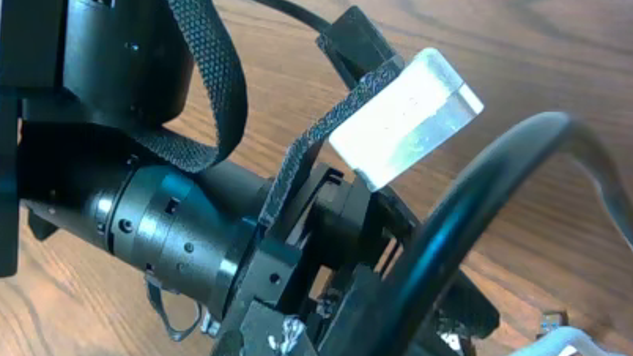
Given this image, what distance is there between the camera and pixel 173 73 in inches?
6.66

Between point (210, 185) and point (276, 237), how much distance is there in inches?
1.52

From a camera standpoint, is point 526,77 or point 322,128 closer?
point 322,128

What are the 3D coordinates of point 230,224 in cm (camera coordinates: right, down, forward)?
(-3.1, 1.6, 17.9)

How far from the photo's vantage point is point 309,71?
20.49 inches

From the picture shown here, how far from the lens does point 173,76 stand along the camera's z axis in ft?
0.56

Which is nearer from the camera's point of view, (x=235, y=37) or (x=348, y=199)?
(x=348, y=199)

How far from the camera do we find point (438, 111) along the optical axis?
0.15m

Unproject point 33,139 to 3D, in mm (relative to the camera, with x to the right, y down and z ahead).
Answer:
(-106, -15, 181)

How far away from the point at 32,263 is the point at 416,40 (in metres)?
0.54

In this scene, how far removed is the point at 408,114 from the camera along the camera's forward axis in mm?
157

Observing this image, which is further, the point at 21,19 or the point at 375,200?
the point at 375,200

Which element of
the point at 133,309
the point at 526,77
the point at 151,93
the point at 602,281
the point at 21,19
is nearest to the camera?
the point at 21,19

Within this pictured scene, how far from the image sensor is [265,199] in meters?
0.19

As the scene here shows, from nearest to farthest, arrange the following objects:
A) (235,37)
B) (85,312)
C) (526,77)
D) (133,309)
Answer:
1. (526,77)
2. (133,309)
3. (85,312)
4. (235,37)

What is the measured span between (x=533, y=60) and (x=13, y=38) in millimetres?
365

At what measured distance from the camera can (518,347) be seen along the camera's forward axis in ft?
1.06

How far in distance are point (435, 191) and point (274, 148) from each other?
16.8 centimetres

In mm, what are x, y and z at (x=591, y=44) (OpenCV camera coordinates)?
(192, -94, 389)

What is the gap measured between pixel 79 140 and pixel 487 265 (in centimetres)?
27.3

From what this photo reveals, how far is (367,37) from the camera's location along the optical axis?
0.17 m

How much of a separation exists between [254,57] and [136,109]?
42.3cm

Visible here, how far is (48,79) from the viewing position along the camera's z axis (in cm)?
15.6
